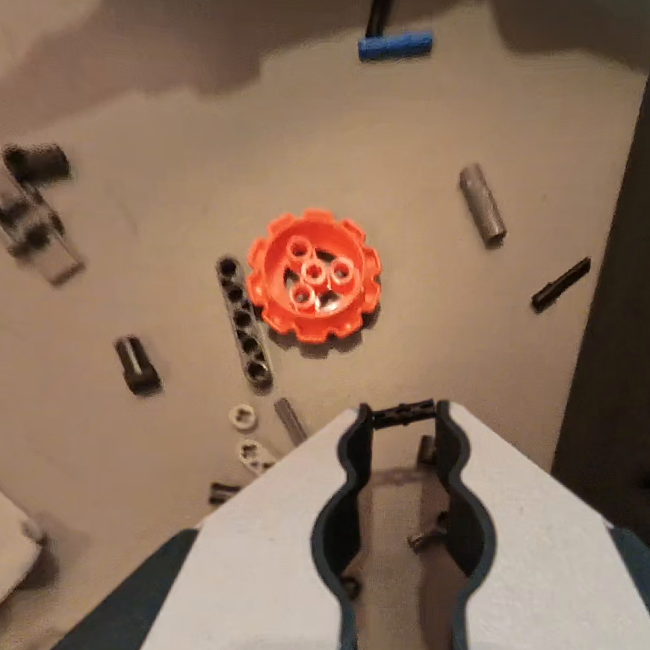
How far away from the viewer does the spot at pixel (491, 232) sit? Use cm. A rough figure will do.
20 cm

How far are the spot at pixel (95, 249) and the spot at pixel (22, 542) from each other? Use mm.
90 mm

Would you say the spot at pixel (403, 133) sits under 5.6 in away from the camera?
no

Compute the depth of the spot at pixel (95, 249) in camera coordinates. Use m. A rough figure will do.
0.21 m

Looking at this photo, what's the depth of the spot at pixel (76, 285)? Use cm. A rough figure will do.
20 cm

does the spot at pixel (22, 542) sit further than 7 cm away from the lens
yes

